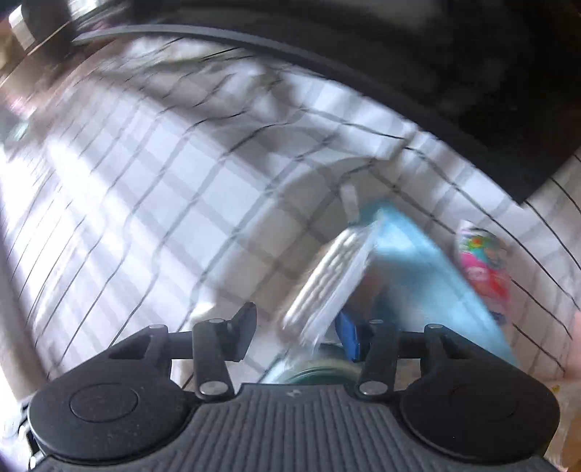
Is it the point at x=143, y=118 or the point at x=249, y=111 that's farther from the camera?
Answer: The point at x=249, y=111, it's more distant.
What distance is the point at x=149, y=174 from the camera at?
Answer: Its depth is about 17.2 centimeters.
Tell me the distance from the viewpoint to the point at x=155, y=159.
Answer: It's about 17.2 centimeters away.
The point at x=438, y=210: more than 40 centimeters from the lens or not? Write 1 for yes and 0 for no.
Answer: 0
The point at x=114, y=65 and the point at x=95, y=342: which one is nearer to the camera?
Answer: The point at x=95, y=342 sits closer.
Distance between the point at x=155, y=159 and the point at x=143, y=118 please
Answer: They're about 4.8 centimeters apart.
